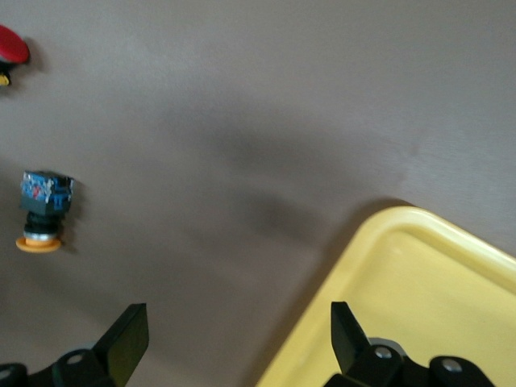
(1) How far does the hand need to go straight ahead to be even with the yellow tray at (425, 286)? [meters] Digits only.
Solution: 0.079
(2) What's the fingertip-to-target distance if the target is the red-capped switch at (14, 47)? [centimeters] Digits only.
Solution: 34.5
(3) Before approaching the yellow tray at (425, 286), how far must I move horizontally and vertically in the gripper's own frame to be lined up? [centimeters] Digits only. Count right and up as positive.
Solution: [14.3, -2.3]
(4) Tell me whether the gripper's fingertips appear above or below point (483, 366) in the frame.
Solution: above
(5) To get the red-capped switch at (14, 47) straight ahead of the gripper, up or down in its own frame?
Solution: up
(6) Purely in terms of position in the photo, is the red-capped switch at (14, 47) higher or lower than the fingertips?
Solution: higher
